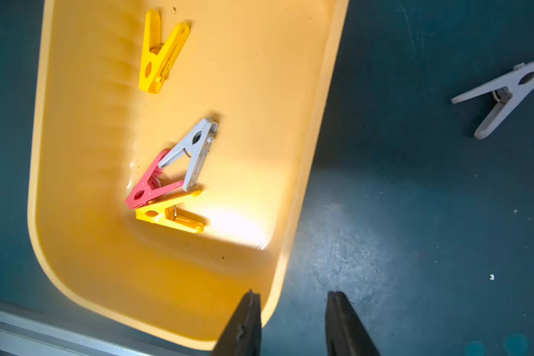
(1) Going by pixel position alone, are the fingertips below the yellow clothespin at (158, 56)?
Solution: yes
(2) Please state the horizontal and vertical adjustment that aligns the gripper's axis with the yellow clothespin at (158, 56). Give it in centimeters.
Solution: left: 10.2 and up: 7.0
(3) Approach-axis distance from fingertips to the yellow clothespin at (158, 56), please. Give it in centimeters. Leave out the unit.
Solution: 15.3
